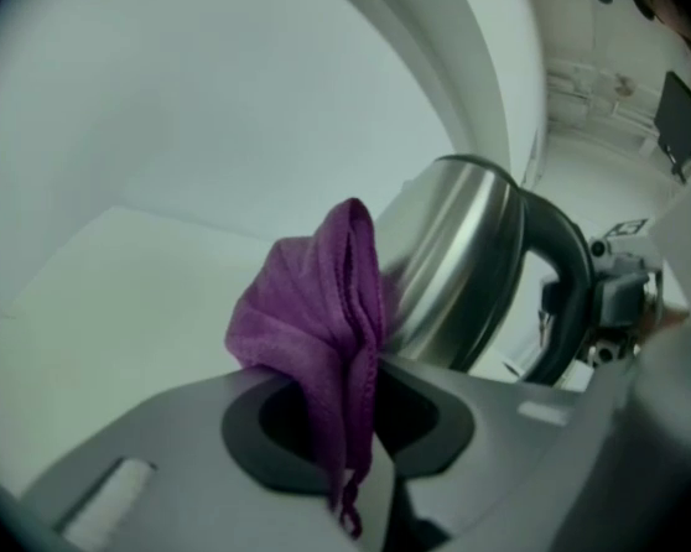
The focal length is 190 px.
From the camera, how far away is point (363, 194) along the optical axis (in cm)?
46.7

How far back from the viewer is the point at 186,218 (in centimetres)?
26.8

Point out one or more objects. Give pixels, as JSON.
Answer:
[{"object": "cloth", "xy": [315, 318]}, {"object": "shiny kettle wall", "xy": [456, 264]}]

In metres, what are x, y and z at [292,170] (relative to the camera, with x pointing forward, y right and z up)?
(0.332, -0.105, 0.212)

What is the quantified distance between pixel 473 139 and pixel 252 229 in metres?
0.94

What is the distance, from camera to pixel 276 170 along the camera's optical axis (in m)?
0.31

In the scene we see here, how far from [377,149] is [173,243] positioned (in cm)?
49.2

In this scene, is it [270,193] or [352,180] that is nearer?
[270,193]

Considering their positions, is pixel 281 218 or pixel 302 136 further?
pixel 281 218

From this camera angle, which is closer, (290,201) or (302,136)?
(302,136)

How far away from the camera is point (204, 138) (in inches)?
8.33

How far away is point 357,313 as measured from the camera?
7.9cm

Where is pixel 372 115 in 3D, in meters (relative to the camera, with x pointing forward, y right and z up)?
(0.351, 0.065, 0.377)

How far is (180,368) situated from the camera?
0.623ft

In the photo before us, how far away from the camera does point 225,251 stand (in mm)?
311

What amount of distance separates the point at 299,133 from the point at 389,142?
25.2 centimetres

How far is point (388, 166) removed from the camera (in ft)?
1.51

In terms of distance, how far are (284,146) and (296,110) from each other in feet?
0.24
